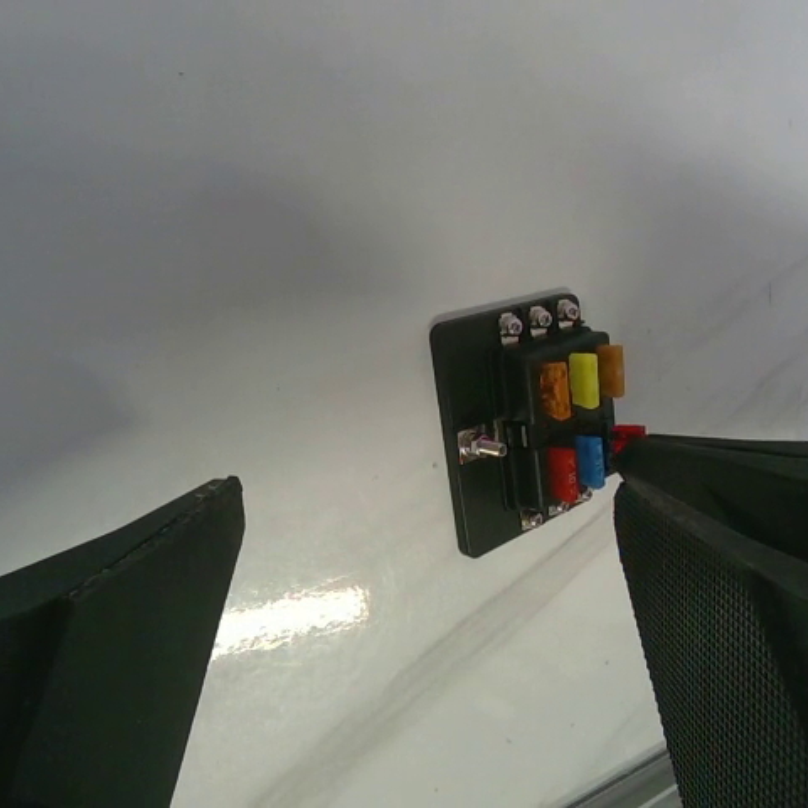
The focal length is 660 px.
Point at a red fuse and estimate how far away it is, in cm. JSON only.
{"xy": [559, 458], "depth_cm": 22.2}
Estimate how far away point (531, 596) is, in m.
0.261
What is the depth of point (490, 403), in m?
0.226
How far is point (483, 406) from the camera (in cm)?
22.5
